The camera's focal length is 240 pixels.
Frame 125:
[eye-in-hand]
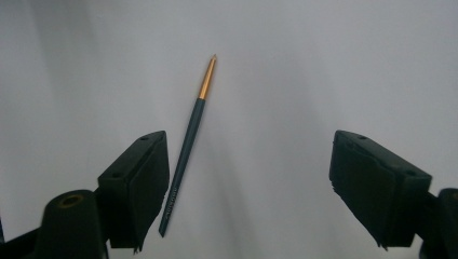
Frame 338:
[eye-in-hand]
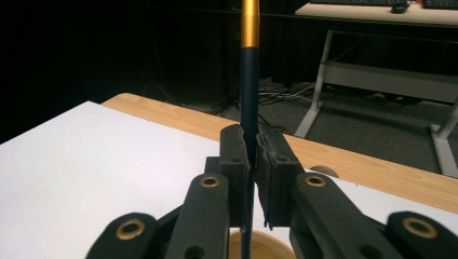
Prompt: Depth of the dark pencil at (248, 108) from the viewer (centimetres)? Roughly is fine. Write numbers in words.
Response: Eight centimetres.

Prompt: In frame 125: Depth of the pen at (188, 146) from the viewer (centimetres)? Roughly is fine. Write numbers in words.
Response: Eighteen centimetres.

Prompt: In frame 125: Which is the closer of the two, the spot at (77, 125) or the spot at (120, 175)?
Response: The spot at (120, 175).

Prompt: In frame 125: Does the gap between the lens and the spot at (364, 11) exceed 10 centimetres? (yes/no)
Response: Yes.

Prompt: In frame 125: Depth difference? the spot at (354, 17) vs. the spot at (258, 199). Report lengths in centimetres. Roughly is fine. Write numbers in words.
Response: Three centimetres.

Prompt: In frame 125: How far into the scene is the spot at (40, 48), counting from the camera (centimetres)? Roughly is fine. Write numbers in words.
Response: Eighteen centimetres.

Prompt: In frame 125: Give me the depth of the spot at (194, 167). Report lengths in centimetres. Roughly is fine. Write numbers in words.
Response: Nineteen centimetres.

